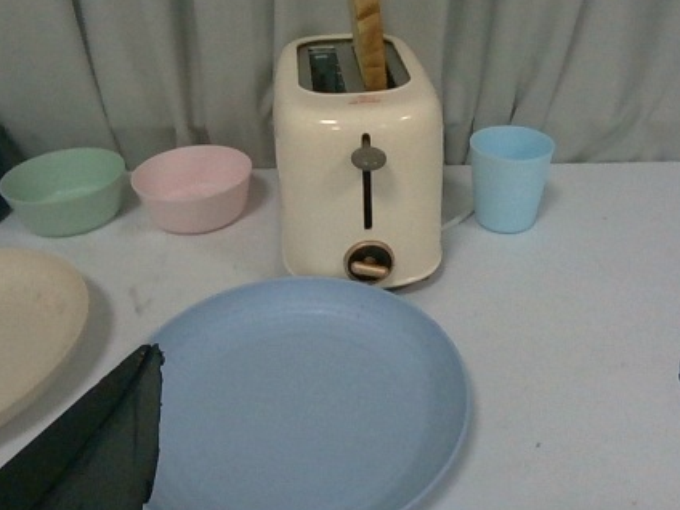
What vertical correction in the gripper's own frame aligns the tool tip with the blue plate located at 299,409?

Down 25.7 cm.

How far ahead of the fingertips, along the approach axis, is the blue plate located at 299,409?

22.0 cm.

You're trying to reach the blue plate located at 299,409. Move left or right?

Left.

